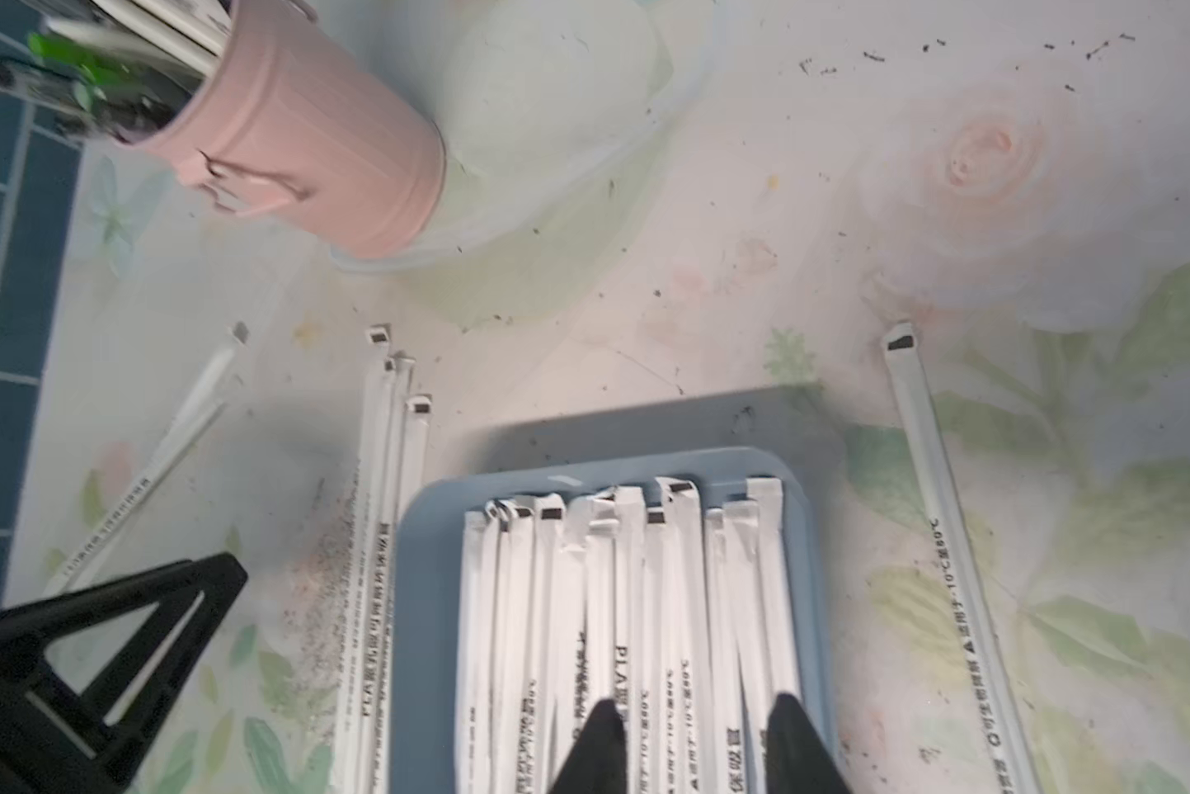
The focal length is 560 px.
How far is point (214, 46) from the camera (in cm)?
25.3
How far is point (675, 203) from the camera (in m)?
0.286
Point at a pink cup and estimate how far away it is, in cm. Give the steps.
Pixel: (290, 139)
Edge pixels: (248, 215), (352, 59)
Size in pixels = √((352 − 248)² + (215 − 59)²) = 187 px
True size ≈ 9.0 cm
Depth = focal length × true size ÷ size in pixels = 560 × 9.0 ÷ 187 = 27.0 cm
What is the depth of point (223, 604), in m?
0.206
